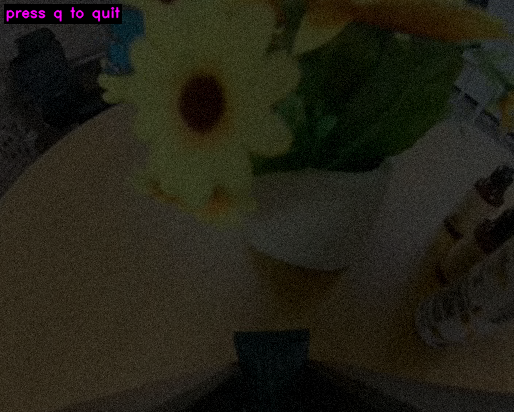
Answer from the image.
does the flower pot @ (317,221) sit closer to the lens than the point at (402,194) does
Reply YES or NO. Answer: YES.
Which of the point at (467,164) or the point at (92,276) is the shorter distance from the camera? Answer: I'd say the point at (92,276).
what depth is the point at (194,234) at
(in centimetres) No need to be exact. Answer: Depth: 18 centimetres.
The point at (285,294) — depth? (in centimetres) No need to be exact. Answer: Close to 14 centimetres.
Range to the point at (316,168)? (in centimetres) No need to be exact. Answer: The point at (316,168) sits about 11 centimetres away.
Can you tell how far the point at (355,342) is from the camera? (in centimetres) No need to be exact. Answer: About 12 centimetres.
